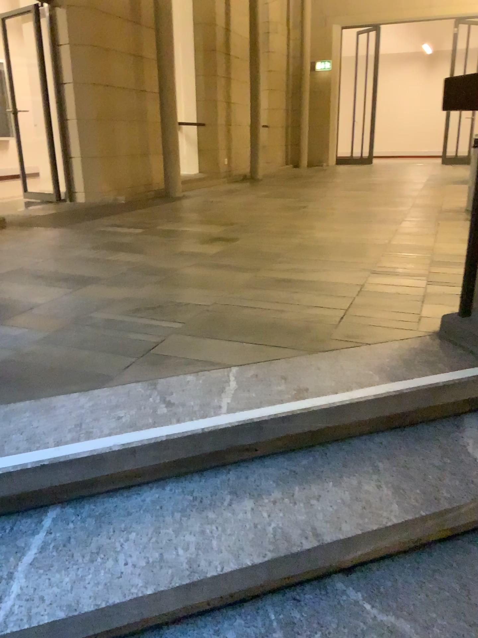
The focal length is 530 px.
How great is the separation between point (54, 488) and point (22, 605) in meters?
0.31

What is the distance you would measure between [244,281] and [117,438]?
1.56 meters

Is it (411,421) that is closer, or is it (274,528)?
(274,528)

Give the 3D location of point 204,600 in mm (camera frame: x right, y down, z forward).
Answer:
(-77, 655, 1205)

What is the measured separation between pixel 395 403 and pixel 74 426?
0.94 metres

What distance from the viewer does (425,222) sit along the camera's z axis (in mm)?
4480

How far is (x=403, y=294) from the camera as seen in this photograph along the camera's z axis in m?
2.57

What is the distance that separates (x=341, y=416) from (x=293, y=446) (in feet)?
0.55

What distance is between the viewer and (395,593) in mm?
1275

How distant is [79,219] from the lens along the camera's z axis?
495 centimetres

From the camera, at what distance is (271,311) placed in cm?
234

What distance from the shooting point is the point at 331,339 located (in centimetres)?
202

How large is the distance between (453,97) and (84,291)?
186cm

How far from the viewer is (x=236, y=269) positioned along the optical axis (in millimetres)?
3072

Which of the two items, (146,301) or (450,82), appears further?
(146,301)

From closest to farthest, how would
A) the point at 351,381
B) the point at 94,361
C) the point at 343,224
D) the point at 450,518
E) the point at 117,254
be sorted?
the point at 450,518 < the point at 351,381 < the point at 94,361 < the point at 117,254 < the point at 343,224

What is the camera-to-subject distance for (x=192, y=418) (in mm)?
1475

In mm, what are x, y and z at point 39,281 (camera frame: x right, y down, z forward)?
(-1076, -165, 2881)

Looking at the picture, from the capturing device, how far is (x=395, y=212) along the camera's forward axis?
5.00m

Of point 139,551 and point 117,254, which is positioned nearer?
point 139,551

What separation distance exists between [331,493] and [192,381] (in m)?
0.56

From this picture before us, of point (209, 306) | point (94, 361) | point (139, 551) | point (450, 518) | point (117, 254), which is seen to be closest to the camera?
point (139, 551)

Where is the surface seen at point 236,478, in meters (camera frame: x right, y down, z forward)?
(0.00, 0.45, 1.45)
